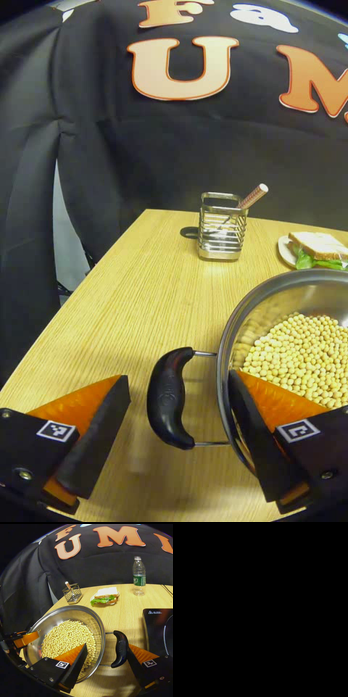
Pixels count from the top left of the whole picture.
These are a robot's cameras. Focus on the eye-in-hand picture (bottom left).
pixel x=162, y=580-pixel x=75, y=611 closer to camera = pixel x=75, y=611
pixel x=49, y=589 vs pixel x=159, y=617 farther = pixel x=49, y=589
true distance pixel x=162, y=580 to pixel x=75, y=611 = 64.5 cm
